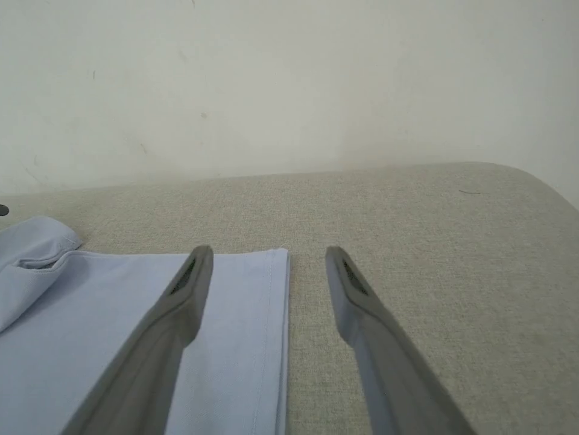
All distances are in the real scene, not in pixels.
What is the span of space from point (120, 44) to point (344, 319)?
0.497 m

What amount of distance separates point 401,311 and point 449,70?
1.234 ft

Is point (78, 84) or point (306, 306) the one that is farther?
point (78, 84)

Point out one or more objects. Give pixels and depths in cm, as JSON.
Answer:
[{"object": "pale wall", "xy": [248, 79], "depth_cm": 43.9}]

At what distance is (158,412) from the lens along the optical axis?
0.061m

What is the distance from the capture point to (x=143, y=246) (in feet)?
0.956

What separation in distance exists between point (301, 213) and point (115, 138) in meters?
0.396

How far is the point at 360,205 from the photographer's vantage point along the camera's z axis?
1.068 feet

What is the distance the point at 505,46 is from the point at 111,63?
1.831 feet

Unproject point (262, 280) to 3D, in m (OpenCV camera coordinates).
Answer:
(-0.022, 0.051, 0.244)

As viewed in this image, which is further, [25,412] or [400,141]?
[400,141]

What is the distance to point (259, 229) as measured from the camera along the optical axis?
301 millimetres

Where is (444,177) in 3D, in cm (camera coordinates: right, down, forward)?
(18.5, -4.7, 36.8)

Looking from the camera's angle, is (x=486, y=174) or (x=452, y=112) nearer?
(x=486, y=174)

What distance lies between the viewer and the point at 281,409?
17.4 cm

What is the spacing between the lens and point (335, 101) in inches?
18.10

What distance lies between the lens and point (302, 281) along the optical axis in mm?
246

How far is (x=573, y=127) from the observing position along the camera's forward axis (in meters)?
0.479
